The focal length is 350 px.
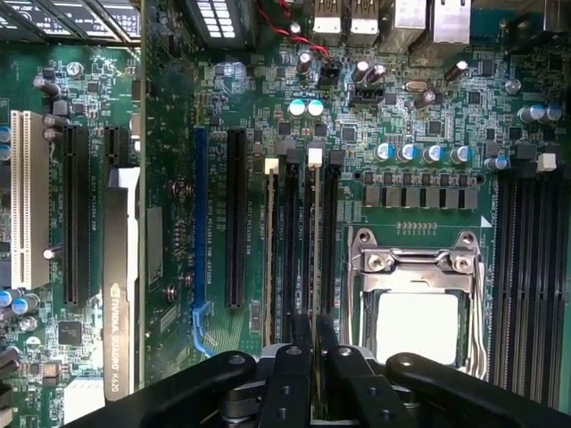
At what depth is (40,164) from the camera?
171mm

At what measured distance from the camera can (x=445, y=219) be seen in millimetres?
187

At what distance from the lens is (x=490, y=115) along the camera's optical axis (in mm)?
186

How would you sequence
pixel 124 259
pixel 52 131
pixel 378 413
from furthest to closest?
pixel 52 131 → pixel 124 259 → pixel 378 413

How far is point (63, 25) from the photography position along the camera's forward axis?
16.2 cm

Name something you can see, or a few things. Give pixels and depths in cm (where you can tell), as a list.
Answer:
- CPU socket (414, 293): 18.2 cm
- ram (314, 241)
- slot latches (272, 166): 16.3 cm

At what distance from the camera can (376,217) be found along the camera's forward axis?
186mm

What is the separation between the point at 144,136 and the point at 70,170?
0.280ft

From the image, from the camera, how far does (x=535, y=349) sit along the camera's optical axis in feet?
0.621

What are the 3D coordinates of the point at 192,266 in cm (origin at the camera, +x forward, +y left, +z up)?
(17.2, 4.5, -2.4)

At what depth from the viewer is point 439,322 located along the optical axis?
0.183 meters

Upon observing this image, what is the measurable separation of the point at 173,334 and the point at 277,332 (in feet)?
0.193

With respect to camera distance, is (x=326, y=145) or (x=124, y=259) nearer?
(x=124, y=259)

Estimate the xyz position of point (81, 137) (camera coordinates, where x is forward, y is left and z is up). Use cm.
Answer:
(17.5, 10.2, 4.0)

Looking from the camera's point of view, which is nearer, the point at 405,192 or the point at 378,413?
the point at 378,413

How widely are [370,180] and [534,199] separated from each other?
0.089 metres

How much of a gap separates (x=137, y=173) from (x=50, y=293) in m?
0.114

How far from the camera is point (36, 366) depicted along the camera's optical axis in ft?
0.601
